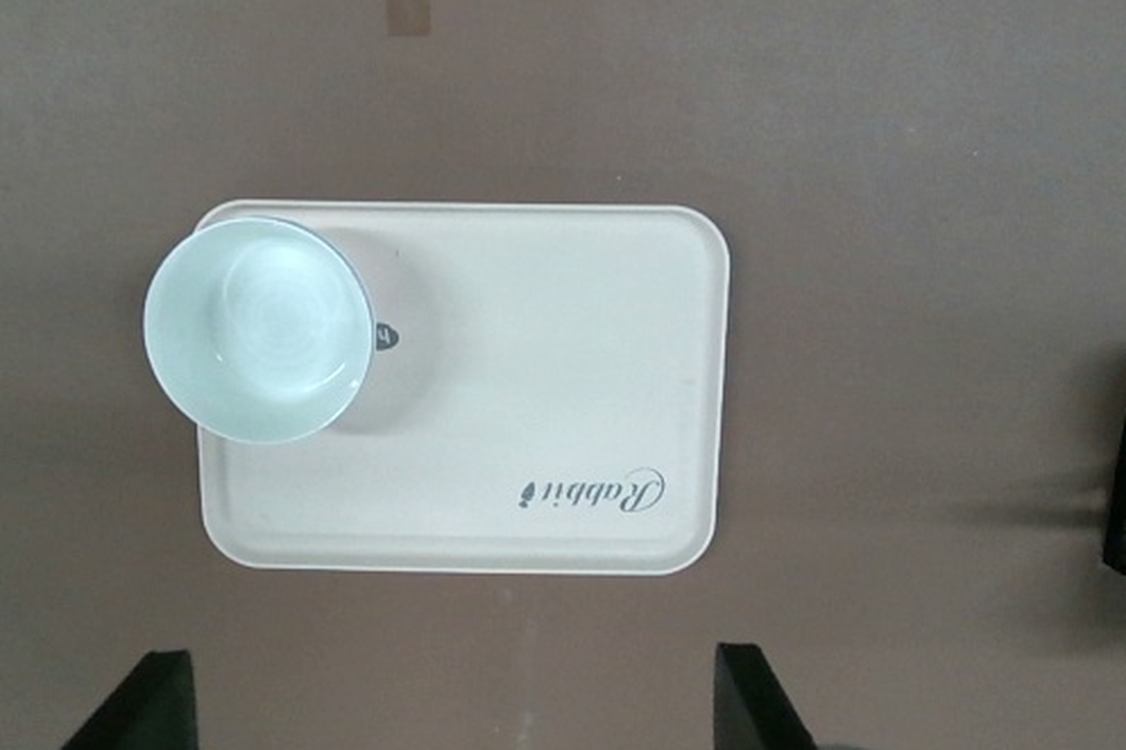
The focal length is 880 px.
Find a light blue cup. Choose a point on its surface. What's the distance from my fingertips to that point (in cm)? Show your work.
Where the fingertips would meet: at (459, 663), depth: about 16.4 cm
Light blue cup: at (259, 311), depth: about 49.8 cm
Forward = object depth - fingertip depth = 49.8 - 16.4 = 33.4 cm
Right of the fingertips: about -13.5 cm
Down from the fingertips: about -7.4 cm
Total distance = sqrt(forward^2 + right^2 + down^2) = sqrt(33.4^2 + (-13.5)^2 + (-7.4)^2) = 36.8 cm
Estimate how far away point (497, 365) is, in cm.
51.5
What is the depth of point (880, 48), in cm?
48.1
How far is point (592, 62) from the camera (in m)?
0.485
